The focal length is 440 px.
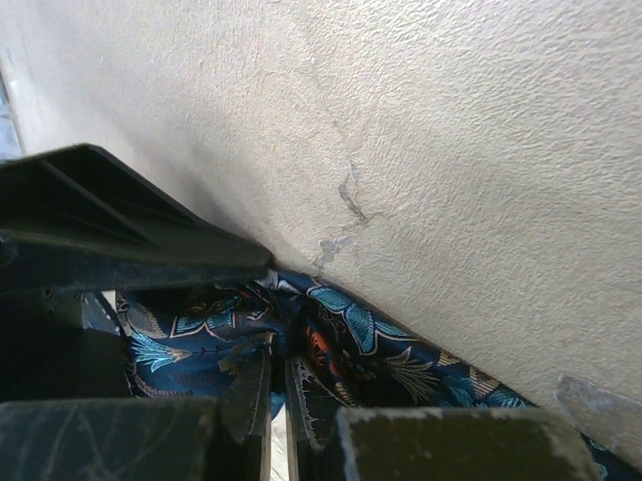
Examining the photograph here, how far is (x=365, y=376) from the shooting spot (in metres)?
0.125

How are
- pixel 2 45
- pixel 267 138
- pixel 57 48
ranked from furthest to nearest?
1. pixel 2 45
2. pixel 57 48
3. pixel 267 138

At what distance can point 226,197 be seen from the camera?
0.162 metres

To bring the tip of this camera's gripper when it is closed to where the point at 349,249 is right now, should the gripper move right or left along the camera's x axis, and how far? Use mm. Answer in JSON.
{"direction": "right", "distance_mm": 21}

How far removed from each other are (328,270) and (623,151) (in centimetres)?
8.0

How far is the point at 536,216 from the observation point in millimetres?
83

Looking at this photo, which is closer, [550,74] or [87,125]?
[550,74]

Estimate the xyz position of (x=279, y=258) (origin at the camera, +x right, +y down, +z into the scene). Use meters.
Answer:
(-0.015, 0.006, 0.151)

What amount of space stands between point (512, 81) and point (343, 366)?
88 mm

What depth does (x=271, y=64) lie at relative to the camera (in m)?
0.118

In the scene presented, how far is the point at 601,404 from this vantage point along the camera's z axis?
88 millimetres

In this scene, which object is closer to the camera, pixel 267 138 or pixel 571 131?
pixel 571 131

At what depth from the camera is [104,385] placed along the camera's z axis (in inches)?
6.30

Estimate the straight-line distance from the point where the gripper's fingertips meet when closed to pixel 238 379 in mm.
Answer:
41

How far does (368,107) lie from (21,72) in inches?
13.24

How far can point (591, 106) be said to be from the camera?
7.1cm

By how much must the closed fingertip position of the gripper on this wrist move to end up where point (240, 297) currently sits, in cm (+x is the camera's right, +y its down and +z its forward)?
(-1.5, -1.8, 0.6)

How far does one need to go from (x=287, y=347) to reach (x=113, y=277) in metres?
0.059

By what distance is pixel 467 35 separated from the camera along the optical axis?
80mm

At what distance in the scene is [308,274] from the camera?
0.465 ft

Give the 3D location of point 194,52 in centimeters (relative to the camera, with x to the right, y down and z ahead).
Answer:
(-4.2, -6.2, 14.2)

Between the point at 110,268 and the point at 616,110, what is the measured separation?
0.389 ft

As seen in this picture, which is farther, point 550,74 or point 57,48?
point 57,48

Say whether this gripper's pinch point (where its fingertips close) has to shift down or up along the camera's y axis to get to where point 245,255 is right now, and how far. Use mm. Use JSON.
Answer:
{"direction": "up", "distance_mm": 33}

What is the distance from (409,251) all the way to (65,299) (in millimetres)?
140

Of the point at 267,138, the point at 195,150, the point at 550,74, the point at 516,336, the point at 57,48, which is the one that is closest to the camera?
the point at 550,74

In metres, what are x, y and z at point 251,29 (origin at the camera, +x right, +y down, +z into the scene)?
(-0.019, -0.058, 0.118)
